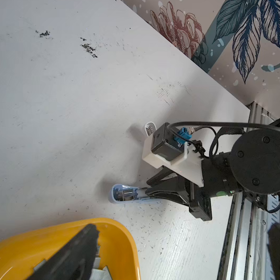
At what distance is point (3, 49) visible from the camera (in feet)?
1.330

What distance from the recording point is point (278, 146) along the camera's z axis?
0.141 metres

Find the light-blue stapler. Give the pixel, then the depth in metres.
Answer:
[122, 192], 0.321 metres

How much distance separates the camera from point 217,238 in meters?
0.338

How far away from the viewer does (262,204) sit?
1.282 feet

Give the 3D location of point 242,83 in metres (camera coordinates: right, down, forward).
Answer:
(0.395, -0.207, 0.613)

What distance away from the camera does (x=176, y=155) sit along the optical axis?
20.7 cm

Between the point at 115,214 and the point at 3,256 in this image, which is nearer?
the point at 3,256

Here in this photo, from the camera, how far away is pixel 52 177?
12.62 inches

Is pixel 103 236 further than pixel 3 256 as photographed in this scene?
Yes

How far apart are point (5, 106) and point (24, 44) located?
153 millimetres

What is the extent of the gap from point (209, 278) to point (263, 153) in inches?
10.41

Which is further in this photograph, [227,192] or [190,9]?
[190,9]

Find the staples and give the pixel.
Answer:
(100, 274)

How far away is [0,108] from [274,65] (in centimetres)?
71.5

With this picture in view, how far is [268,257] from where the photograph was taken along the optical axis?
34.3cm

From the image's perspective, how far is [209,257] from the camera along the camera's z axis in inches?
12.58

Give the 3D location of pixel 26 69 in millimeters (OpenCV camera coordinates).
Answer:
(-211, -129, 399)

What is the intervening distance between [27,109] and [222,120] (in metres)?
0.468
